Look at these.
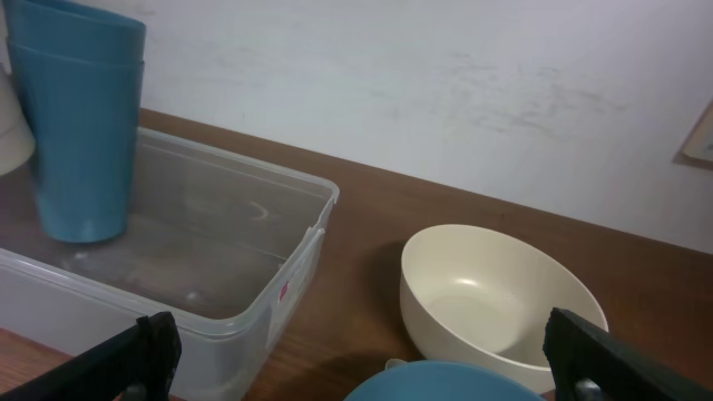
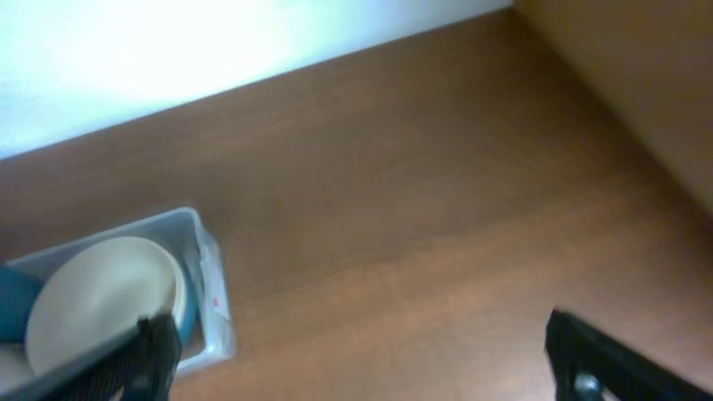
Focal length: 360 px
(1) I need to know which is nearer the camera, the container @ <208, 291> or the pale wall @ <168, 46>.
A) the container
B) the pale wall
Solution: A
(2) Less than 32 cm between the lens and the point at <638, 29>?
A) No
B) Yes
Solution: A
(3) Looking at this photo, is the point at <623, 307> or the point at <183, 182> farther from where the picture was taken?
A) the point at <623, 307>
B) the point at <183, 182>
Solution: B
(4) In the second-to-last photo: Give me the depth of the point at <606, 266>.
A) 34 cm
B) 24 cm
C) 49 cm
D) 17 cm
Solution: C
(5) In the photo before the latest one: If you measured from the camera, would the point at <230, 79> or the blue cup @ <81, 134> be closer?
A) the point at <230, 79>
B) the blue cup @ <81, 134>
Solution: B
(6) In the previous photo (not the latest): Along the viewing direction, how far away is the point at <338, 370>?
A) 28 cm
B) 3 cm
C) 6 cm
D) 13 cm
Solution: A
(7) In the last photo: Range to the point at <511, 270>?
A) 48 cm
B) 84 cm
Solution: A
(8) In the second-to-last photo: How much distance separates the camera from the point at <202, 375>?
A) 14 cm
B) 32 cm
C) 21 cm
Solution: C
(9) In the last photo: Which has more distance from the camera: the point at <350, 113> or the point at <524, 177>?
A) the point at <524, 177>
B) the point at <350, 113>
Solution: B
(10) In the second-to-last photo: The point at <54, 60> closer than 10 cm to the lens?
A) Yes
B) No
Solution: B
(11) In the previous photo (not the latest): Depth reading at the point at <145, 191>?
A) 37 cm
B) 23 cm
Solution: A
